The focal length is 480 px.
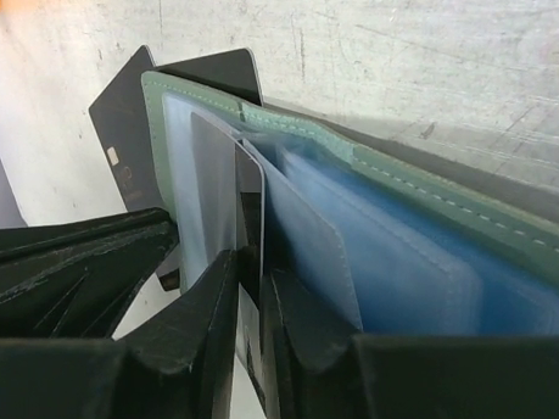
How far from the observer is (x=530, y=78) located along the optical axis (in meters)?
0.07

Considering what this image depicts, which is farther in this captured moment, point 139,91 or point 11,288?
point 139,91

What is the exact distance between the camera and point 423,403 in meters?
0.03

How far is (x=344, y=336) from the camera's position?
0.08m

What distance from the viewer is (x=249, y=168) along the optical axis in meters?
0.14

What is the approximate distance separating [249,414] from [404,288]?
0.15m

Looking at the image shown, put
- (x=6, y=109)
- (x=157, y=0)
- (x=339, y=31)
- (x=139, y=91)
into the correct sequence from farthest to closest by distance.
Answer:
1. (x=6, y=109)
2. (x=139, y=91)
3. (x=157, y=0)
4. (x=339, y=31)

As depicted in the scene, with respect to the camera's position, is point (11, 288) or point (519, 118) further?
point (11, 288)

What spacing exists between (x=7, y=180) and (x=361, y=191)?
0.71 metres

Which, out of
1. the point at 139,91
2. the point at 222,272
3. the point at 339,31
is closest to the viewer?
the point at 339,31

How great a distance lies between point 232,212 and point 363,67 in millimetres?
74

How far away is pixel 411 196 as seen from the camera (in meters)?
0.10

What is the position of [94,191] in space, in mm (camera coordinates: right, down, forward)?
(-117, -11, 299)

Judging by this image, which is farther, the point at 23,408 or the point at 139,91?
the point at 139,91

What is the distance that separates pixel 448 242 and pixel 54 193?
15.35 inches

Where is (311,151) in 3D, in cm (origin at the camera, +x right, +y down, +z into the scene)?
(0.8, -1.4, 12.0)

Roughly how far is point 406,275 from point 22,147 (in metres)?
0.46

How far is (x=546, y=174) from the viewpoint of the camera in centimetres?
7.8

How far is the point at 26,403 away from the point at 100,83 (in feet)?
0.70

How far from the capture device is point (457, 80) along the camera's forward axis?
8.3cm

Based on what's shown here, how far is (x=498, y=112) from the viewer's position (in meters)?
0.08

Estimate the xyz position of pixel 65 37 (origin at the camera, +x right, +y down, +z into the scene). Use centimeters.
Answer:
(-10.9, -8.8, 23.7)

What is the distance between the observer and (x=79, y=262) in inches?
6.93
